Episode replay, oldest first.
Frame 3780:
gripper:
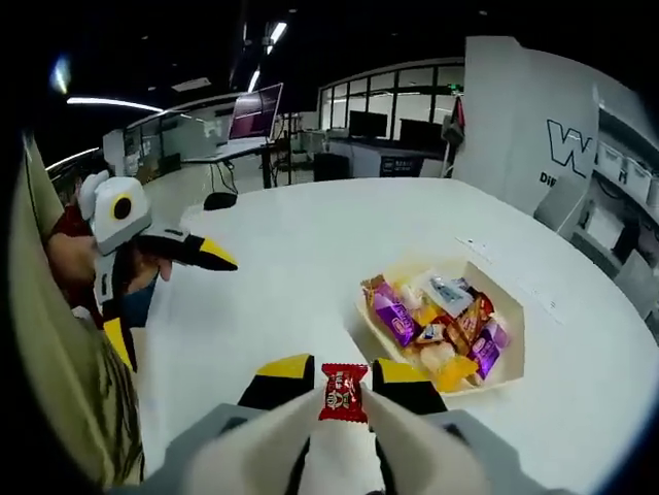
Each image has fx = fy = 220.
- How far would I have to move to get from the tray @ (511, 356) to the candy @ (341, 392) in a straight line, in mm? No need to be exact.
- 190 mm.
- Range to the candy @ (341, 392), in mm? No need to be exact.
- 115 mm.
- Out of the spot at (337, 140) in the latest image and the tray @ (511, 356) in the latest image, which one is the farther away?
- The spot at (337, 140) in the latest image.
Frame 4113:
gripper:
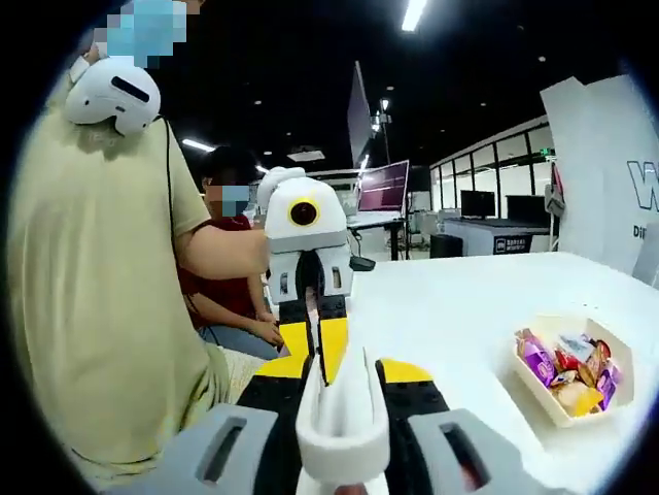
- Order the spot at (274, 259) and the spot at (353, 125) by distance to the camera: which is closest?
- The spot at (274, 259).
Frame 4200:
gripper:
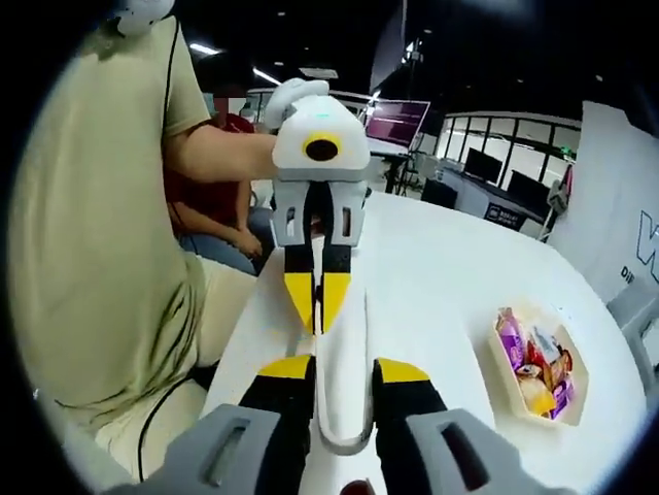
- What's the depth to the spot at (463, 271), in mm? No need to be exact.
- 343 mm.
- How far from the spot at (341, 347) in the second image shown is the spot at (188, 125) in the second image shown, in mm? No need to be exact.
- 4030 mm.
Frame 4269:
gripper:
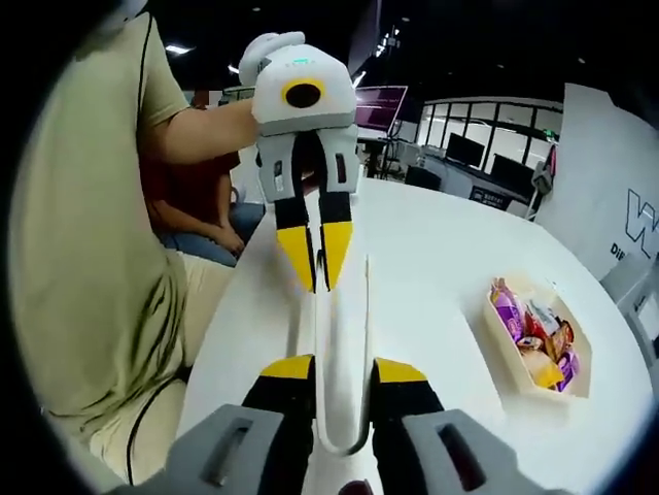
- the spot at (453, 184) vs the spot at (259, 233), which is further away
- The spot at (453, 184).
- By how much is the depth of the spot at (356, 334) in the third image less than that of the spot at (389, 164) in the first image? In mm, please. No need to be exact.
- 1864 mm.
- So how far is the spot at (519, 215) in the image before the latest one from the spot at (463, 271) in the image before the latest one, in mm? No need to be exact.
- 2233 mm.
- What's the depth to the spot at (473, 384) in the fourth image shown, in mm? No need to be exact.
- 143 mm.
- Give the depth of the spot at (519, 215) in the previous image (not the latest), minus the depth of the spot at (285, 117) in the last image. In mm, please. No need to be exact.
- 1581 mm.
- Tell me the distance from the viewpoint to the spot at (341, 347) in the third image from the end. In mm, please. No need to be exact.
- 141 mm.
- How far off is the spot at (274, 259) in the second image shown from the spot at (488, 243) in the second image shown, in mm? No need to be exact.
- 2312 mm.
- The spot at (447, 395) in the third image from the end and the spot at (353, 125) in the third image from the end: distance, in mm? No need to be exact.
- 1134 mm.
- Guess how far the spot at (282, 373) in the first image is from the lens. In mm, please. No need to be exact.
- 83 mm.
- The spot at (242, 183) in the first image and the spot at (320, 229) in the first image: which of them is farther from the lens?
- The spot at (242, 183) in the first image.
